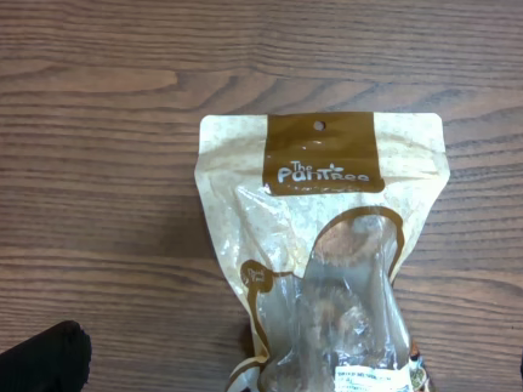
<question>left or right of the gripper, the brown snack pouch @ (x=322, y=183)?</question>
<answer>right</answer>
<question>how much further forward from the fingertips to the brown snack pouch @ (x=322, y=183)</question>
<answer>13.8 cm</answer>
